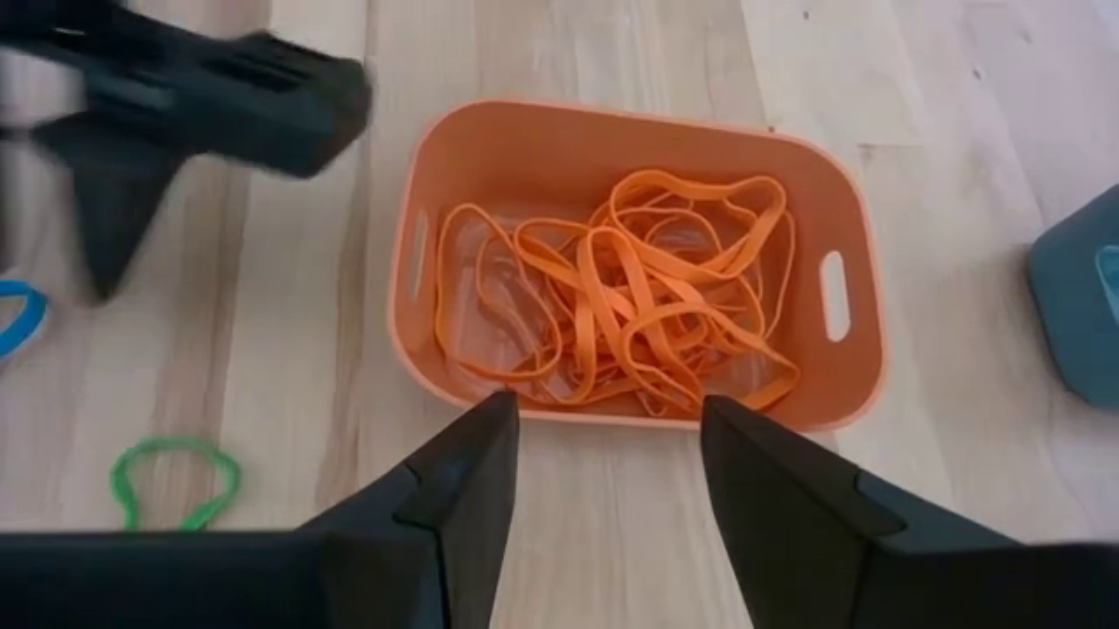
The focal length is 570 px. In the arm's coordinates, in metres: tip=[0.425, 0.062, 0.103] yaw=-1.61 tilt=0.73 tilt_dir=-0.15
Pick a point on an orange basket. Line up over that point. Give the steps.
Orange basket: pixel (633, 262)
Going straight down, the gripper lands at: (561, 473)
Error right in the picture ≈ 0.021 m
Error up in the picture ≈ 0.068 m
Picture right, in the arm's axes = (cos(yaw), sin(yaw)) = (cos(-1.61), sin(-1.61)) = (-0.039, -0.999)
Picture up, in the arm's axes = (-sin(yaw), cos(yaw)) = (0.999, -0.039)
Move = error right · picture right + error up · picture up = 0.021 · (-0.039, -0.999) + 0.068 · (0.999, -0.039) = (0.067, -0.024) m
New position = tip + move = (0.425, 0.062) + (0.067, -0.024) = (0.492, 0.038) m
Length of the move = √(0.067² + (-0.024)²) = 0.071 m
Lined up before moving (within 0.02 m)? 0.071 ≥ 0.02, so no
